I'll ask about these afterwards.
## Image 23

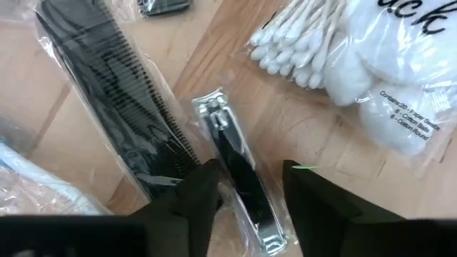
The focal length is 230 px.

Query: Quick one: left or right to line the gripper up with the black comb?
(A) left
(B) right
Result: A
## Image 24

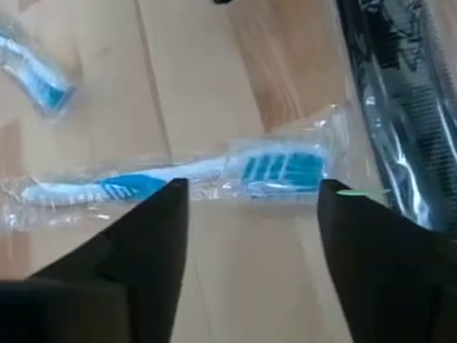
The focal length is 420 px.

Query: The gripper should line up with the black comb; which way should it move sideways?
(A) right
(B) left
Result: A
